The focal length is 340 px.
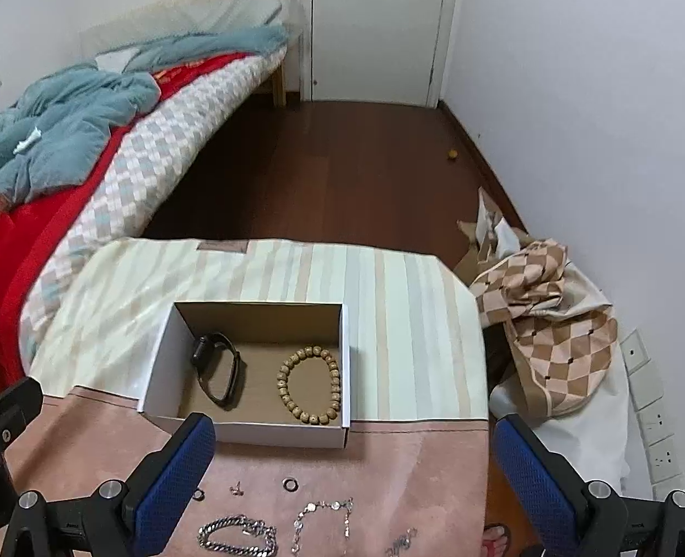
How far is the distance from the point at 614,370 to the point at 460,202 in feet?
3.134

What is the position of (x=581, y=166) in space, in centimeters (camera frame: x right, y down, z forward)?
(68.1, -35.0, 77.1)

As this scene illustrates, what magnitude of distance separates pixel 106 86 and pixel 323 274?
3.249 ft

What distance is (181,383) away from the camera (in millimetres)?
315

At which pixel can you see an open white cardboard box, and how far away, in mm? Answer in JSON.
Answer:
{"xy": [158, 381], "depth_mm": 270}

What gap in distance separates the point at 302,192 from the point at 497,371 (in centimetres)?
98.9

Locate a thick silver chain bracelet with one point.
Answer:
(238,536)

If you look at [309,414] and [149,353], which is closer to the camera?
[309,414]

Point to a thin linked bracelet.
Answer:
(323, 530)

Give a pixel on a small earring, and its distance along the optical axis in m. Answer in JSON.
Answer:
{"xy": [236, 489], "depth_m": 0.256}

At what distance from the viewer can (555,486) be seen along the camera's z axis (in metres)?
0.060

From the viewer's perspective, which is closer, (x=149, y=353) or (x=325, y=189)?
(x=149, y=353)

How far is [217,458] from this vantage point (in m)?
0.275

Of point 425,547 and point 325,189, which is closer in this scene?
point 425,547

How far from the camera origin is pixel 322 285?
420 mm

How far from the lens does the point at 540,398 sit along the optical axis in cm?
53.6

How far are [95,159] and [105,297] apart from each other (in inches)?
15.66

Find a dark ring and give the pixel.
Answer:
(290, 484)

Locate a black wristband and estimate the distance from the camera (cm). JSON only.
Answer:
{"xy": [217, 370], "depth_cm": 33.8}

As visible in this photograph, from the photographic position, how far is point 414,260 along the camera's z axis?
449mm

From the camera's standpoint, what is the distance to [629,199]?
583mm

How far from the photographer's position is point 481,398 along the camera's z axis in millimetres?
325

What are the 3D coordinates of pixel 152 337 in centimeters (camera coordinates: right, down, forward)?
(-22.4, 6.3, 35.0)
